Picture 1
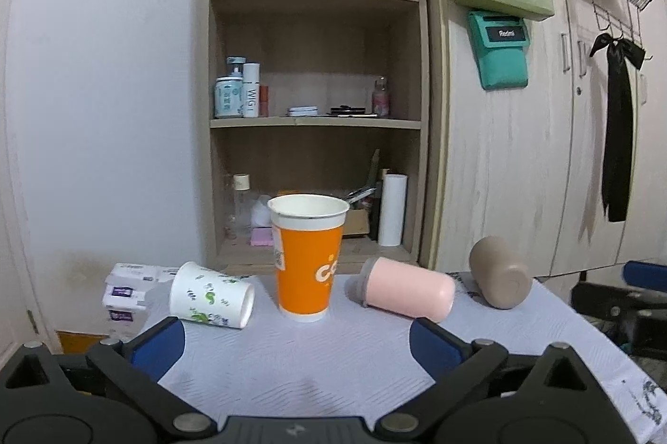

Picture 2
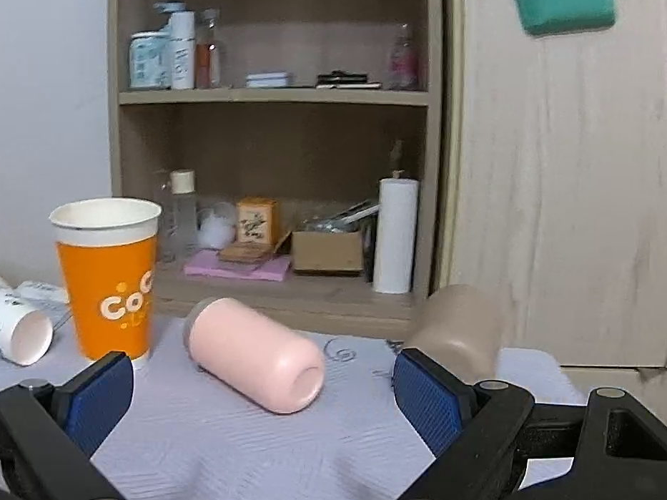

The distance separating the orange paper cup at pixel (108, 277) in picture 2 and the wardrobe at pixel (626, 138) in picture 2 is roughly 0.635 m.
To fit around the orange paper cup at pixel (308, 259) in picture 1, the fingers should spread 0.071 m.
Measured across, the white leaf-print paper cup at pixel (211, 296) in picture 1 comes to 0.059 m.
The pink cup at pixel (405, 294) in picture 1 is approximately 0.062 m in width.
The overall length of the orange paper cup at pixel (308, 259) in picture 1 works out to 0.142 m.
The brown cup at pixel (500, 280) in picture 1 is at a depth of 0.397 m.
